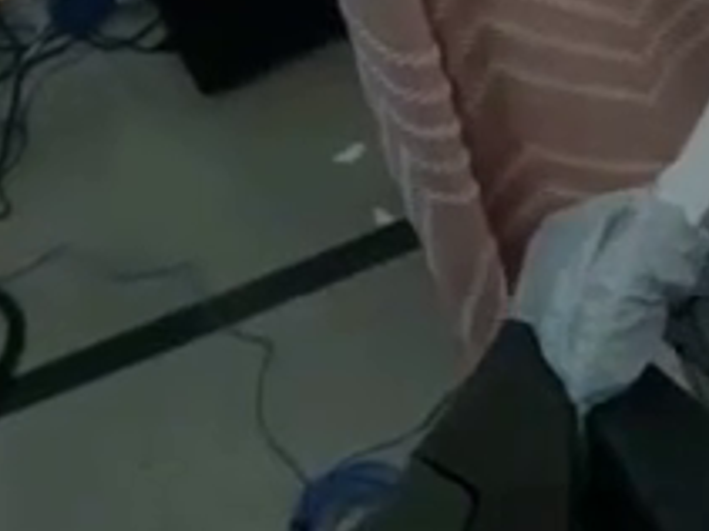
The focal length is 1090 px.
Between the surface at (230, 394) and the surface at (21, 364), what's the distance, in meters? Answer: 0.38 metres.
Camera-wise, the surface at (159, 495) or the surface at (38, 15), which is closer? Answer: The surface at (159, 495).
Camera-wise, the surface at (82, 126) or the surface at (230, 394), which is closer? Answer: The surface at (230, 394).
